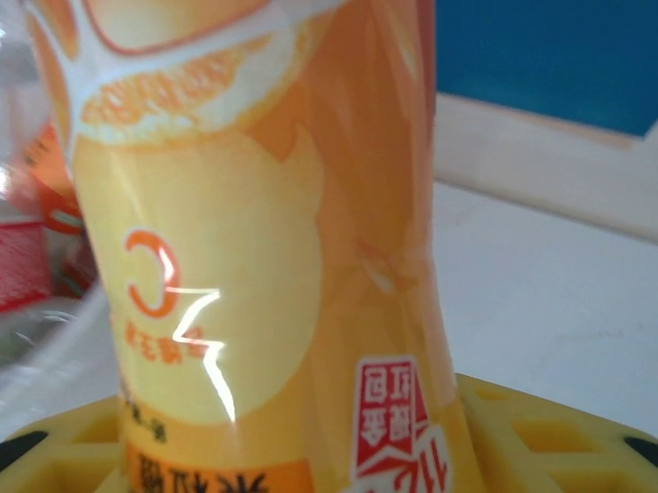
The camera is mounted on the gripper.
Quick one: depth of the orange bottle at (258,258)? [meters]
0.053 m

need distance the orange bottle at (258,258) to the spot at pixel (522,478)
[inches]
1.8 in

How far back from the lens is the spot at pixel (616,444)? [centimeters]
6.1 cm

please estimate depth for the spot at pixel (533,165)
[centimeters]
41.5 cm

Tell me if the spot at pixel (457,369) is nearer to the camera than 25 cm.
Nope

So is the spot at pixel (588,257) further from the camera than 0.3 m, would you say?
Yep

